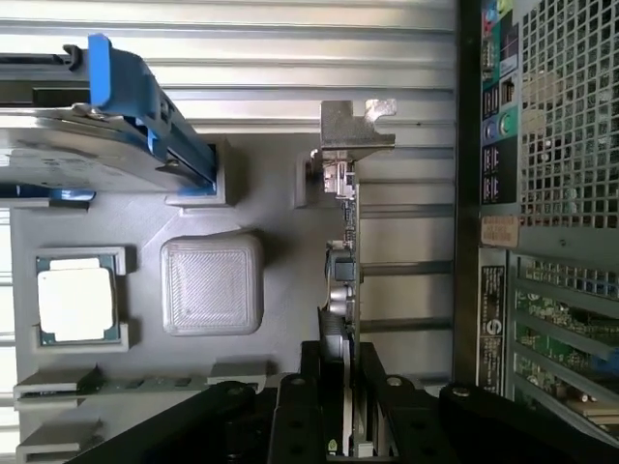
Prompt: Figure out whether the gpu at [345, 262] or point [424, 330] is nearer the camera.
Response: The gpu at [345, 262].

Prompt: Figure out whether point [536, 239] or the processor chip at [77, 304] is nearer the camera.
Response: Point [536, 239].

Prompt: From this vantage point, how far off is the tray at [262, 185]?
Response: 24.5 centimeters.

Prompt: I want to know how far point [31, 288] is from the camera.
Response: 23.7 centimeters.

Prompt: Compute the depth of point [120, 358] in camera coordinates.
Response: 24.3 centimeters.

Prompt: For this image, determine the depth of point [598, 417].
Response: 23.7 centimeters.

